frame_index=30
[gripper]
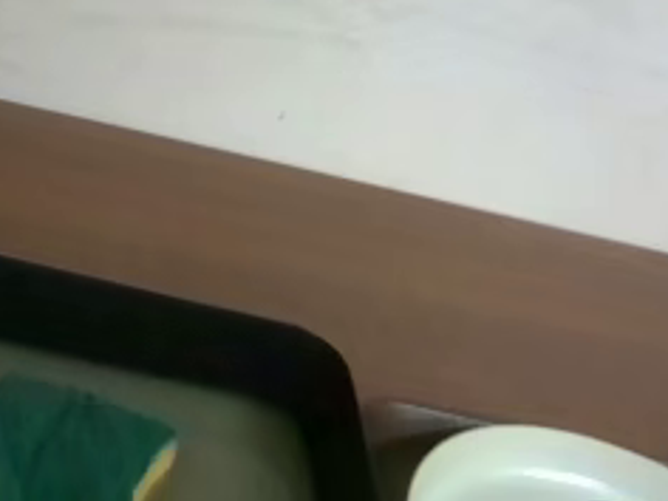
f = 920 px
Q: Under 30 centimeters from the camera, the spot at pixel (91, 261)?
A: Nope
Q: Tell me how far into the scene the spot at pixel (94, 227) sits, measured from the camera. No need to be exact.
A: About 49 centimeters
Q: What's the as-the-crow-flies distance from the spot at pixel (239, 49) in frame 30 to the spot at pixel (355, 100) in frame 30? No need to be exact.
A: About 9 centimeters
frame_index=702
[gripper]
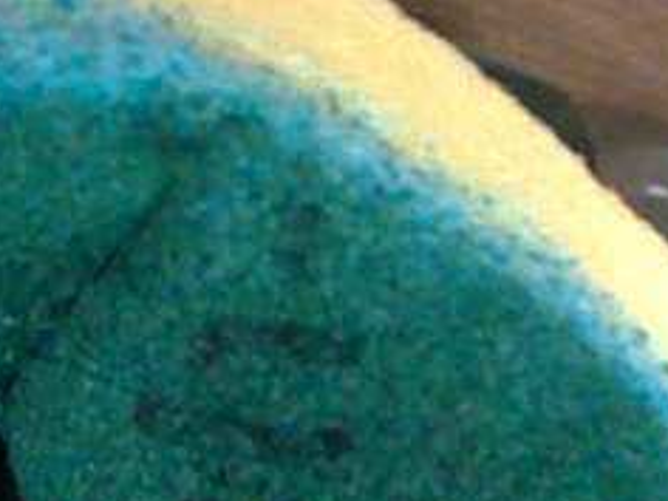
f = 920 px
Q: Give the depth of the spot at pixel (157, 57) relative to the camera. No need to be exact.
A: About 5 centimeters
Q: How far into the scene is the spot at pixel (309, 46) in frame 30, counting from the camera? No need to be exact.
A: About 62 centimeters
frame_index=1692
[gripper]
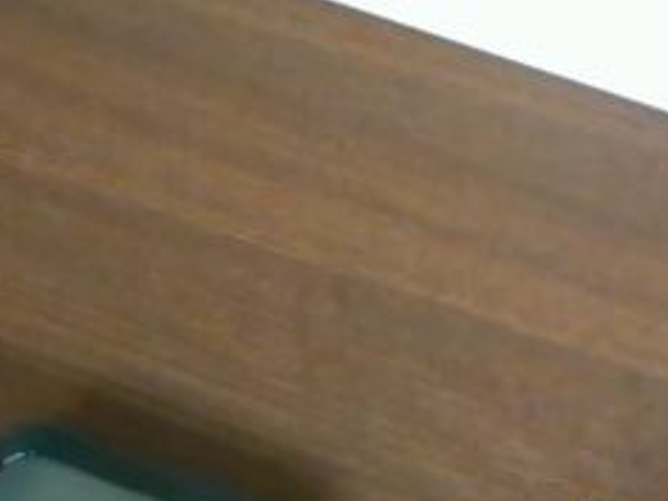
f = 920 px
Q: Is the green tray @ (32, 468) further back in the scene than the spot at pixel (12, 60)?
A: Nope
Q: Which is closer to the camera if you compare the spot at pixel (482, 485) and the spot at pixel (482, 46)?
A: The spot at pixel (482, 485)
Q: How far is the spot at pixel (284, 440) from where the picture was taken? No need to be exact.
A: About 41 centimeters
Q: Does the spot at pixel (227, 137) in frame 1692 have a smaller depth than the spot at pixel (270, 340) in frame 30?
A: Nope
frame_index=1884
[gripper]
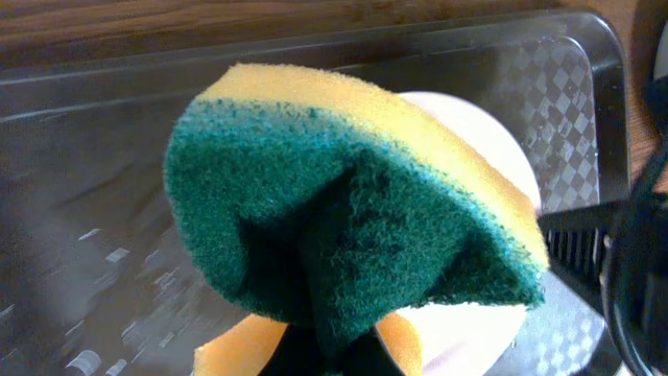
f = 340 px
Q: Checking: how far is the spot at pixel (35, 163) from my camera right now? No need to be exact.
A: About 15 centimeters
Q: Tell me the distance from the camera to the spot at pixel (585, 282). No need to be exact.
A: About 18 centimeters
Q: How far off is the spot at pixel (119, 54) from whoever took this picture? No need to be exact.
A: About 16 centimeters
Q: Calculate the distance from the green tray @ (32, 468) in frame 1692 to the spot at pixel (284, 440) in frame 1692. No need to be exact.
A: About 11 centimeters
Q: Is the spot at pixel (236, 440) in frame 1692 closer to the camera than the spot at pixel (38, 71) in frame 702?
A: Nope
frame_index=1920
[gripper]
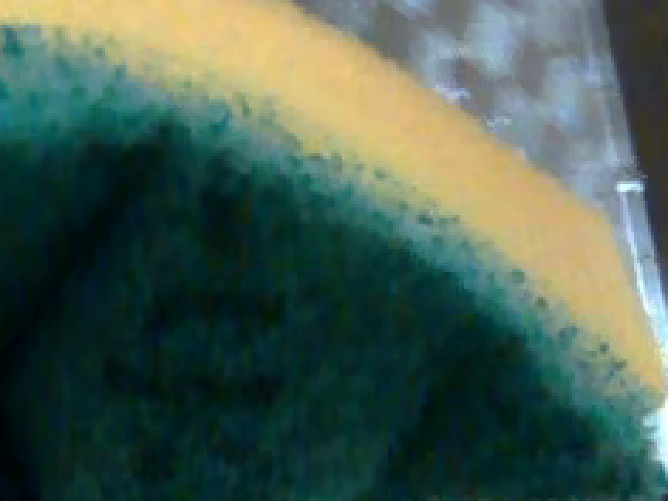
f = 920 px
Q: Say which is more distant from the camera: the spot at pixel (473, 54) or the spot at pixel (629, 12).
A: The spot at pixel (629, 12)
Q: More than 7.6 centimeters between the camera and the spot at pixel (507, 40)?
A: Yep
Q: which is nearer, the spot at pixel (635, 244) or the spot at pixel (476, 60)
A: The spot at pixel (476, 60)
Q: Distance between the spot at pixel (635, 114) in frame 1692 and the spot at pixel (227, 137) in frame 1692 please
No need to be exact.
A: About 23 centimeters
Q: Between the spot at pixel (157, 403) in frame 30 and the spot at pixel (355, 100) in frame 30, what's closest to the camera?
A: The spot at pixel (157, 403) in frame 30
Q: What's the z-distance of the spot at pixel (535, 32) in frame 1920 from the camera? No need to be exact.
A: About 19 centimeters
